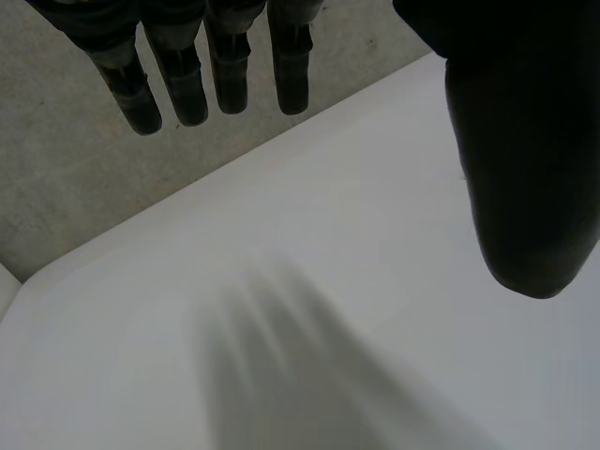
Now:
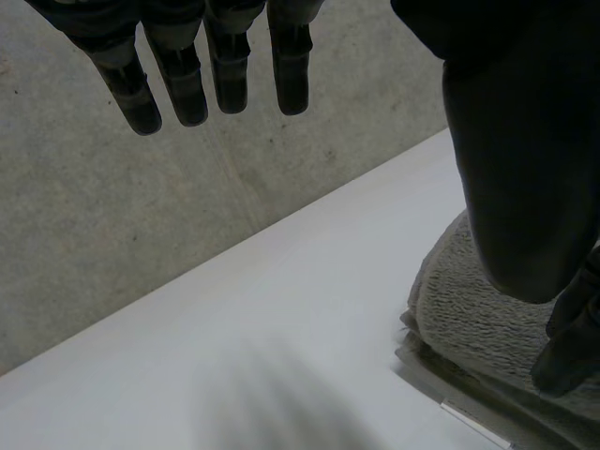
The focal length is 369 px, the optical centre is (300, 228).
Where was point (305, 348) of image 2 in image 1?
[364, 208]
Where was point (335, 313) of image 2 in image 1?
[390, 180]
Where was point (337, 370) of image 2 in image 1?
[398, 222]
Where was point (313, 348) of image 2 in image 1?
[372, 207]
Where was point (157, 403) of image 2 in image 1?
[225, 257]
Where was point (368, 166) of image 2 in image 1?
[410, 58]
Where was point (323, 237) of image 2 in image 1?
[369, 122]
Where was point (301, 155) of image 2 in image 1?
[342, 42]
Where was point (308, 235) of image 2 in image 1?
[353, 121]
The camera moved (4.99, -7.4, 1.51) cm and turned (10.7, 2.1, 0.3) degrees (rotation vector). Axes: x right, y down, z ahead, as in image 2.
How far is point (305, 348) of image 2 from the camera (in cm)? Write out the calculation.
Same point in image 1: (364, 208)
Lens distortion: small
With the camera's turn undone = (364, 208) rotated by (-10.7, -2.1, -0.3) degrees = (351, 277)
Parallax in y = 277 − 348 = -71 px
Pixels from centre = 277 − 228 = 49 px
Depth = (focal length × move down − pixels from centre × move ahead) / parallax = (369 × (-7.4) − 49 × 1.51) / (-71) = (-2730.6 − 73.99) / (-71) = -2804.59 / (-71) = 39.5 cm
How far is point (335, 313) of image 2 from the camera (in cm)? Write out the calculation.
Same point in image 1: (390, 180)
Lens distortion: small
With the camera's turn undone = (390, 180) rotated by (-10.7, -2.1, -0.3) degrees = (375, 249)
Parallax in y = 249 − 313 = -64 px
Pixels from centre = 249 − 228 = 21 px
Depth = (focal length × move down − pixels from centre × move ahead) / parallax = (369 × (-7.4) − 21 × 1.51) / (-64) = (-2730.6 − 31.71) / (-64) = -2762.31 / (-64) = 43.2 cm
